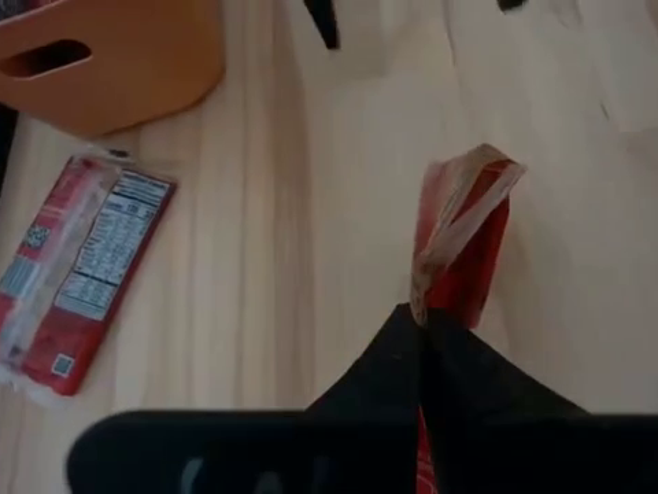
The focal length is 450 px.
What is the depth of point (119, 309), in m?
0.31
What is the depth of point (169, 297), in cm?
30.3
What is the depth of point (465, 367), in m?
0.07
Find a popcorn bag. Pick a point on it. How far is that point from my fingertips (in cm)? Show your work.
Where the fingertips would meet: pixel (424, 328), depth ≈ 11.0 cm
Popcorn bag: pixel (43, 324), depth ≈ 30.0 cm
Forward = object depth - fingertip depth = 30.0 - 11.0 = 19.0 cm
Right of the fingertips ≈ -24.2 cm
Down from the fingertips ≈ 3.1 cm
Distance = √(forward² + right² + down²) = √(19.0² + (-24.2)² + 3.1²) = 30.9 cm
